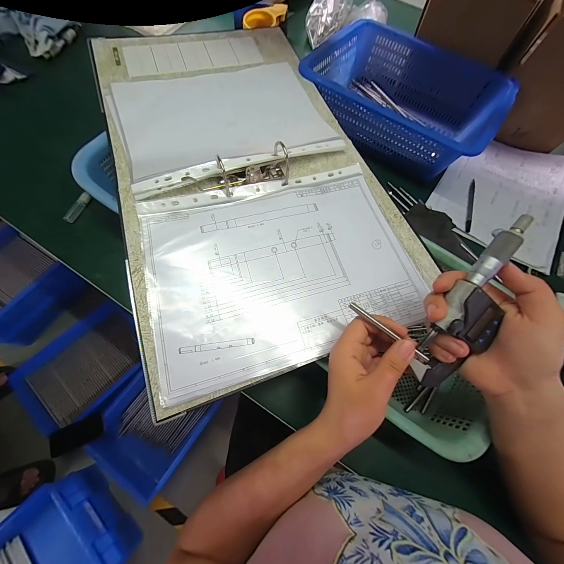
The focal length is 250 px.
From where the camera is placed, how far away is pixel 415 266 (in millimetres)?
300

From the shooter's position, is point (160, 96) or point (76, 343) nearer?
point (160, 96)

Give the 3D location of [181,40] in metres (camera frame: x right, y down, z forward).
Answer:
(-0.177, -0.425, 0.432)

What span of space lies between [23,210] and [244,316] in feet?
2.63

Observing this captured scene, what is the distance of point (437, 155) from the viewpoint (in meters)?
0.42

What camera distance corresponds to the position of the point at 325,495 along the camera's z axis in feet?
0.73

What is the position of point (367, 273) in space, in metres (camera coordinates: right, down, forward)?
(0.101, -0.011, 0.290)

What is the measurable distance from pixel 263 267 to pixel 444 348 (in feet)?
0.63

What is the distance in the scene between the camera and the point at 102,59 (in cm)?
39.6

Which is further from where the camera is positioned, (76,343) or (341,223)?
(76,343)

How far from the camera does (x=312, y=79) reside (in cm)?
42.4

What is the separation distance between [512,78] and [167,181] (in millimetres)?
648

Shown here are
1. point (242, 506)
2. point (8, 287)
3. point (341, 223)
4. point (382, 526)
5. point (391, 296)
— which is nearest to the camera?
point (382, 526)

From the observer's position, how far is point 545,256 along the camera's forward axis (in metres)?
0.42

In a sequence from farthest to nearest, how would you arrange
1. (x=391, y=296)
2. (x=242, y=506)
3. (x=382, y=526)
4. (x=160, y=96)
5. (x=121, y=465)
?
(x=121, y=465) → (x=160, y=96) → (x=391, y=296) → (x=242, y=506) → (x=382, y=526)

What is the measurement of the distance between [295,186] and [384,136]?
251 millimetres

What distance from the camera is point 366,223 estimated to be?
0.32m

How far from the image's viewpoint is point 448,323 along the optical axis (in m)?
0.20

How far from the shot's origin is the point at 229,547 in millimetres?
217

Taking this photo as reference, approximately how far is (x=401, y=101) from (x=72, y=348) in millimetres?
1272

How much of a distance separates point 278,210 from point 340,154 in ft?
0.49

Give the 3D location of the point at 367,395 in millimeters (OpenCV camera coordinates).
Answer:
(68, 90, 195)
